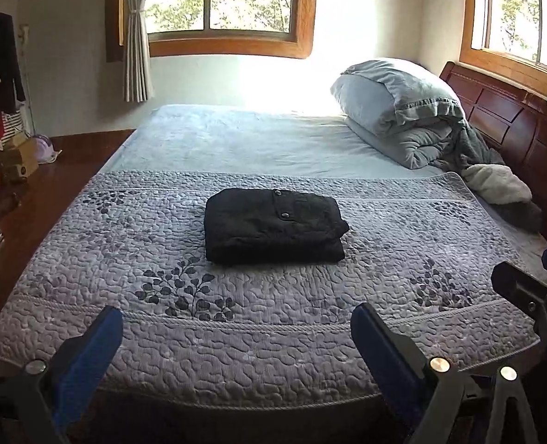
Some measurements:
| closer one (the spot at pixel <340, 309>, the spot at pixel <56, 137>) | The spot at pixel <340, 309> |
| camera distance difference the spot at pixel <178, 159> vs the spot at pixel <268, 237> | 17.7 inches |
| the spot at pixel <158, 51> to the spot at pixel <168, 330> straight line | 85.7 inches |
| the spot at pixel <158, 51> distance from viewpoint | 71.6 inches |
